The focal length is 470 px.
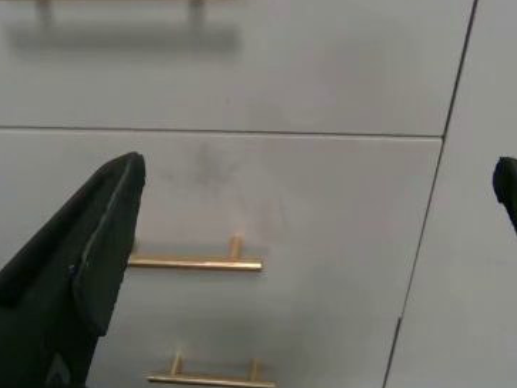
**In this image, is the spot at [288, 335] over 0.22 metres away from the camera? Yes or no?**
yes

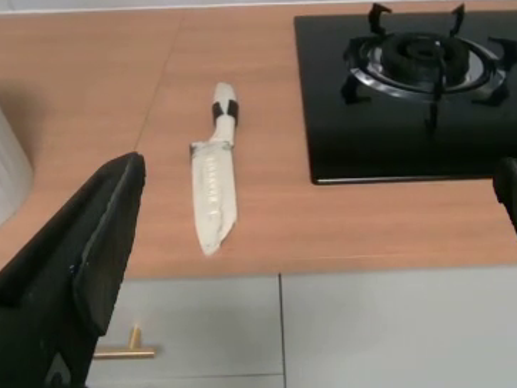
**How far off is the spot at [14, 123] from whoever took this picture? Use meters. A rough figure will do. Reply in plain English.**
The spot at [14, 123] sits about 0.58 metres away.

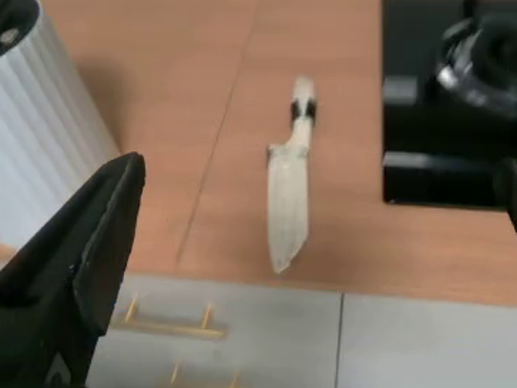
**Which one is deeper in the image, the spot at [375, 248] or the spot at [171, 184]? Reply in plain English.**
It's the spot at [171, 184].

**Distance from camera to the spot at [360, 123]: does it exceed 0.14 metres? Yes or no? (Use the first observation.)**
yes

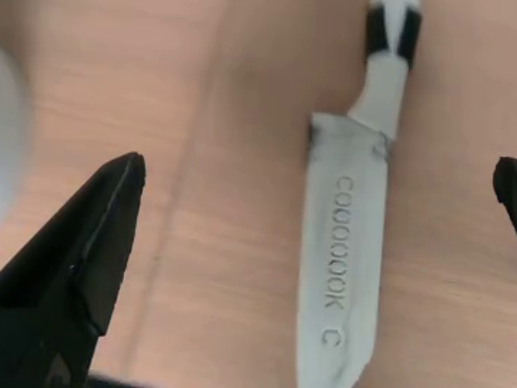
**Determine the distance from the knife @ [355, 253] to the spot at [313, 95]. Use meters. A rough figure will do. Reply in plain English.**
Close to 0.10 metres.

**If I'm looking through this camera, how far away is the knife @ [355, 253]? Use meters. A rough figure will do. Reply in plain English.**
Roughly 0.26 metres from the viewpoint.

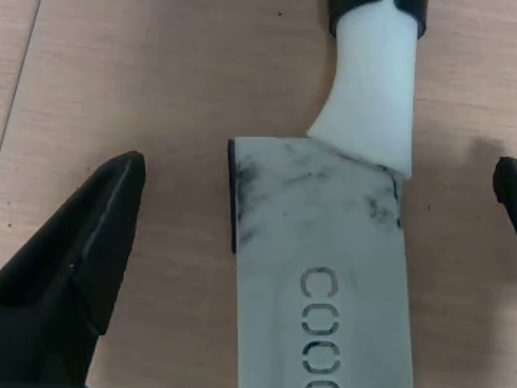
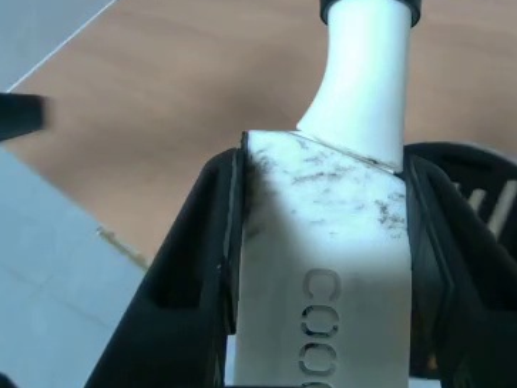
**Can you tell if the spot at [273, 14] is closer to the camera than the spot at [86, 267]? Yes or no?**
yes

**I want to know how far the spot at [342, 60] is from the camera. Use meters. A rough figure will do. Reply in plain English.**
Roughly 0.14 metres from the viewpoint.

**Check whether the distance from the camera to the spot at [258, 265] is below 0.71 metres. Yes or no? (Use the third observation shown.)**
yes

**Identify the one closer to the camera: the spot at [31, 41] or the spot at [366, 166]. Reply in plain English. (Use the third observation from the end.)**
The spot at [366, 166], it seems.

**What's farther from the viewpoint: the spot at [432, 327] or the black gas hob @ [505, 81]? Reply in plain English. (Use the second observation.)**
The black gas hob @ [505, 81] is the farther one.

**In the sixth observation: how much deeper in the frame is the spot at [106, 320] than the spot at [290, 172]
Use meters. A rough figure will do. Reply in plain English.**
Roughly 1.32 metres.

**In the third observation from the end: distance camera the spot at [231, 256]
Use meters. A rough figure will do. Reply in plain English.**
Somewhere near 0.28 metres.

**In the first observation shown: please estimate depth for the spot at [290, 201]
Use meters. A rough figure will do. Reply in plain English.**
Roughly 0.37 metres.

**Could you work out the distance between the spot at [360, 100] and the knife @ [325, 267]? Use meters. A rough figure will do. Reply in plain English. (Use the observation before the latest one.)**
Close to 0.05 metres.

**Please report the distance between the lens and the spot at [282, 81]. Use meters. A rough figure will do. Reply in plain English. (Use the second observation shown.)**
0.61 metres or so.

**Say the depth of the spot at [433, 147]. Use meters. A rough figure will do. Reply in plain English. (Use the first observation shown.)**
Somewhere near 0.32 metres.

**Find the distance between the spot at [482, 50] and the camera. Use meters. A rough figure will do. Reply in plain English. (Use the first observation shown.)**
Looks like 0.26 metres.

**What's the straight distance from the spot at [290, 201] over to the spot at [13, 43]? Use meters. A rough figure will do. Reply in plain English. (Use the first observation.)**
Somewhere around 0.22 metres.

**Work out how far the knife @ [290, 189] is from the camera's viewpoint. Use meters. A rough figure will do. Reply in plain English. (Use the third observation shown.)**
I'd say 0.49 metres.

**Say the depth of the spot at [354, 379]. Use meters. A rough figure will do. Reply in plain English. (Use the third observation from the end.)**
0.25 metres.

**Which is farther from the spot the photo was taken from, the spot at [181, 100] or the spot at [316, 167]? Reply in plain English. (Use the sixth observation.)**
The spot at [181, 100], it's more distant.

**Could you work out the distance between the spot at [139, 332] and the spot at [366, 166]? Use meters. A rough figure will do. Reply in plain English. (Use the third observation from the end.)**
It's about 0.16 metres.

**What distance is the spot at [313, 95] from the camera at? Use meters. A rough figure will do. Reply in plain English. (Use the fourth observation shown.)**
0.29 metres or so.

